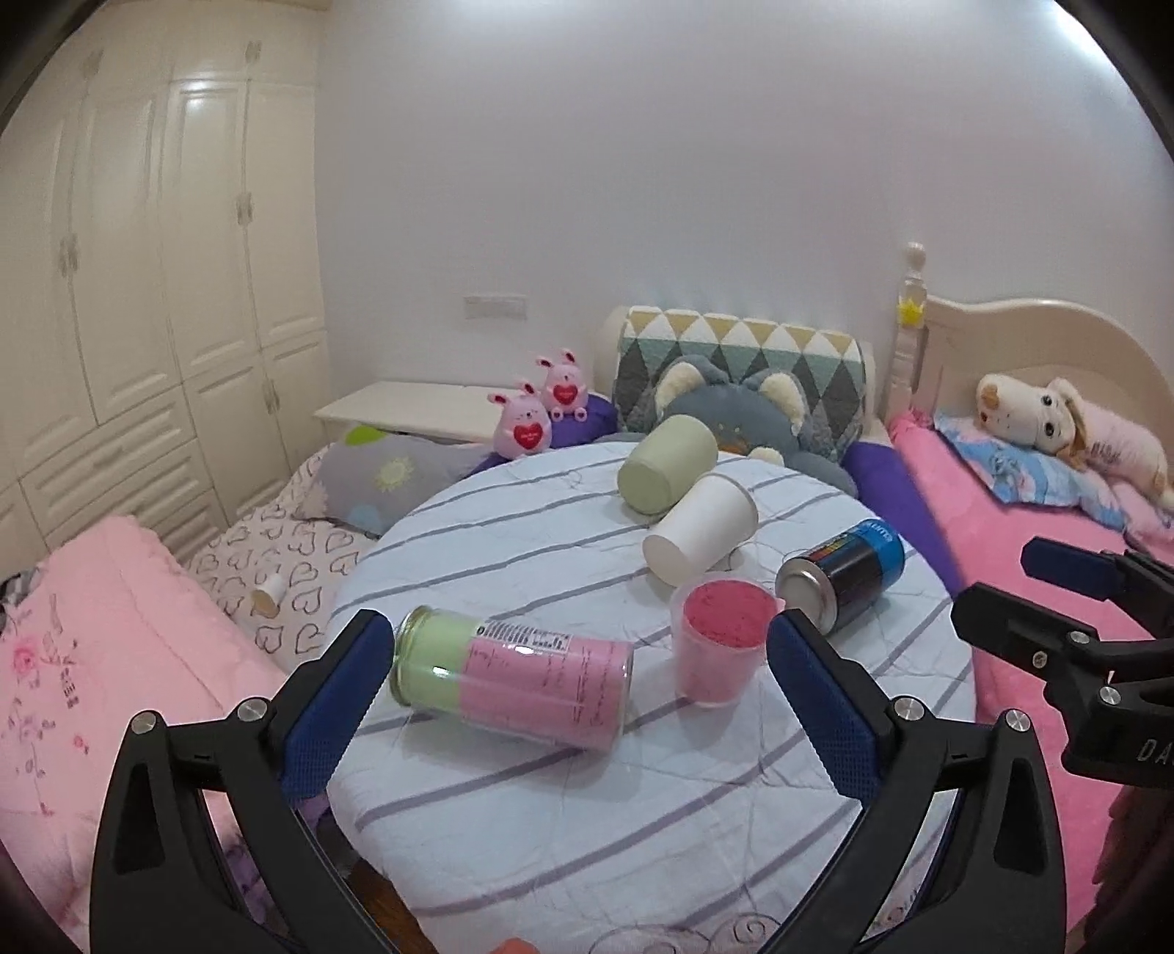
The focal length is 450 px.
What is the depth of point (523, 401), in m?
0.84
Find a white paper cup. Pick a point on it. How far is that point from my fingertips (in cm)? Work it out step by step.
Where the fingertips would meet: pixel (576, 600), depth ≈ 13.1 cm
White paper cup: pixel (715, 518), depth ≈ 35.5 cm
Ahead = object depth - fingertip depth = 35.5 - 13.1 = 22.4 cm
Right of the fingertips ≈ 11.2 cm
Down from the fingertips ≈ -0.5 cm
Distance = √(ahead² + right² + down²) = √(22.4² + 11.2² + (-0.5)²) = 25.0 cm
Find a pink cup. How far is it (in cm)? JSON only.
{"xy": [723, 614], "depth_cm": 26.3}
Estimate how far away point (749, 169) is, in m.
0.96
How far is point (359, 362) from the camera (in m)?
1.82
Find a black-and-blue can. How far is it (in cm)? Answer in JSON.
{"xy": [833, 581], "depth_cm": 27.4}
